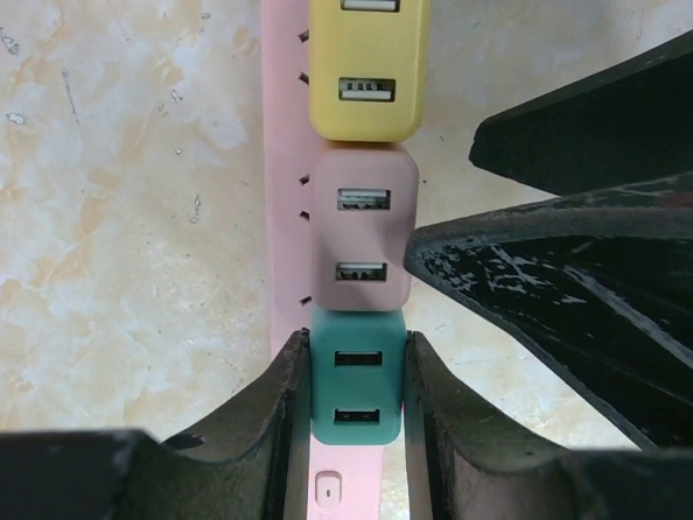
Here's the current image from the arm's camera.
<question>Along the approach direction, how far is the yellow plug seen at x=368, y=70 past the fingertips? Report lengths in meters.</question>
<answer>0.023m</answer>
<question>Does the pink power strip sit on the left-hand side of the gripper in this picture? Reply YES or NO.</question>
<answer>YES</answer>
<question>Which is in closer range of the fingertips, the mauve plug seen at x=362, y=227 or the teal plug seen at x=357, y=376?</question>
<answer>The teal plug</answer>
